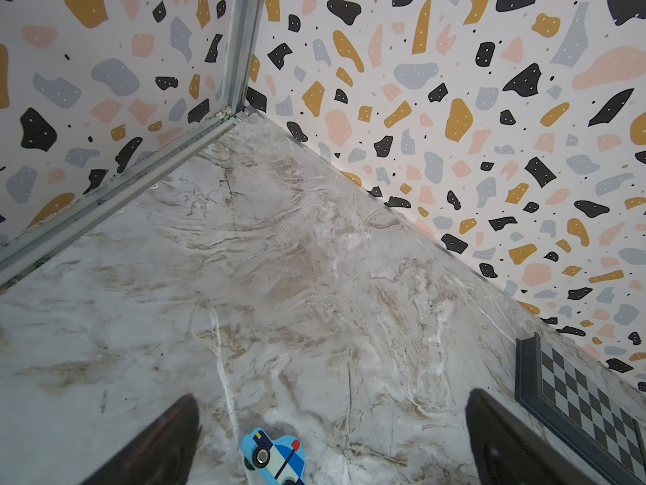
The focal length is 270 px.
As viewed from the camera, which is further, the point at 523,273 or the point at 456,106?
the point at 523,273

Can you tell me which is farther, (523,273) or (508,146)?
(523,273)

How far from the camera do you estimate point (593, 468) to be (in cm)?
41.8

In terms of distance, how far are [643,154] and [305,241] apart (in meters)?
0.498

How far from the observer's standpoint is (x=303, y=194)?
46.7cm

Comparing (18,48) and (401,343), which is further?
(401,343)

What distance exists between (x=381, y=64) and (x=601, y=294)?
0.595m

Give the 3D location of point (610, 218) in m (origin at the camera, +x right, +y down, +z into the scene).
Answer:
(0.482, -0.038, 0.444)

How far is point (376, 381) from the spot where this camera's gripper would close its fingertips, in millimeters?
286

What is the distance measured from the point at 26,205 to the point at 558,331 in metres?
0.955

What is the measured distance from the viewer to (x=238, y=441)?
10.07 inches

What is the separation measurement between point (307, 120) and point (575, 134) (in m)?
0.429

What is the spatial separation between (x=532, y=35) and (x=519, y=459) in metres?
0.465

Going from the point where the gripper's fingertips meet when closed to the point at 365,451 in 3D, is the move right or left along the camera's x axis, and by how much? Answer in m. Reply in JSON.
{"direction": "right", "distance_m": 0.046}

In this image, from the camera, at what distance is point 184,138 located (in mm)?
470

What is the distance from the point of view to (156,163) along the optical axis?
42.8 cm

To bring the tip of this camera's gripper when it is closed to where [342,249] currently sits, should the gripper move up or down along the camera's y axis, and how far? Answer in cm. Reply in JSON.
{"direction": "up", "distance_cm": 4.3}

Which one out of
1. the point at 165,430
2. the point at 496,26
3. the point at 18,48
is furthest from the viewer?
the point at 496,26

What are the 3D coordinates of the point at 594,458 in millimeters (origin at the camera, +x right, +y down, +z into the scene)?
(439, 323, 409)

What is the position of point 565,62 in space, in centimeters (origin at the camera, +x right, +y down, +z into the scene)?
(31.4, -21.7, 35.4)

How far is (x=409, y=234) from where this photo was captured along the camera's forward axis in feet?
1.759

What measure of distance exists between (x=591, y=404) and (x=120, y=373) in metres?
0.696

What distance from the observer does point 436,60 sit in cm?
40.3

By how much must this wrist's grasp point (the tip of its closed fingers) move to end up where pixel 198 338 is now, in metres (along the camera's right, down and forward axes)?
(-0.134, 0.040, 0.198)

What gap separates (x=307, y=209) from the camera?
45.4 centimetres

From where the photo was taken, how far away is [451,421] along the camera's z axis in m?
0.359

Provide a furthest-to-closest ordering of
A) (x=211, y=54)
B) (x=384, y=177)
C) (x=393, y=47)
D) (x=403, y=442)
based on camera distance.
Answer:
(x=384, y=177) → (x=211, y=54) → (x=393, y=47) → (x=403, y=442)
